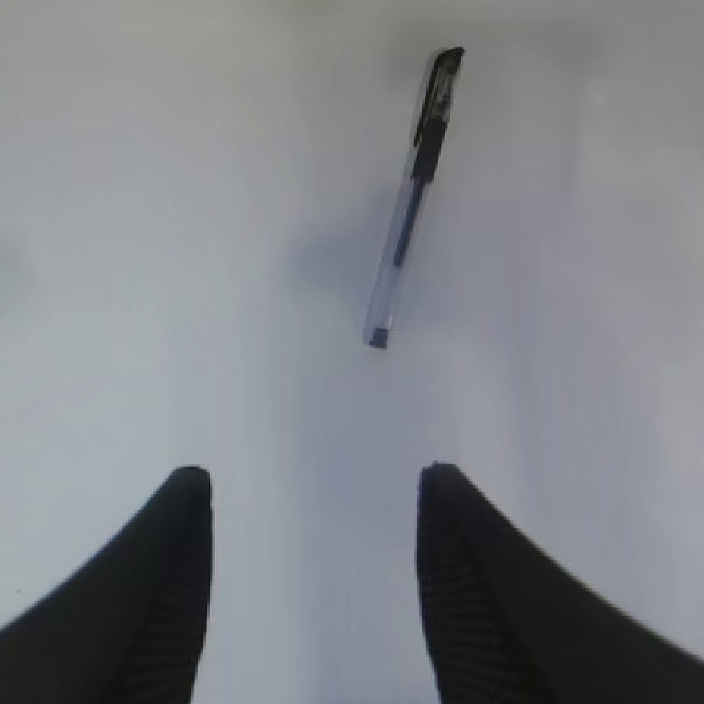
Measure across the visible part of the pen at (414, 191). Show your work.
Physical size ≈ 14.9 cm
Edge pixels: (374, 347), (452, 48)
Size in pixels = √((452 - 374)² + (347 - 48)²) = 309 px
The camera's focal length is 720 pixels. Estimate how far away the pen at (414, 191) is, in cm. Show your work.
Distance from the camera = focal length · physical size / size in pixels = 720 · 14.9 / 309 = 34.7 cm
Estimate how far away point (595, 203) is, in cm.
36.2
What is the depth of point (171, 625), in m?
0.091
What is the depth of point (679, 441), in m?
0.356
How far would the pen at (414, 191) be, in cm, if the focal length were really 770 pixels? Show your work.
Distance from the camera = focal length · physical size / size in pixels = 770 · 14.9 / 309 = 37.1 cm
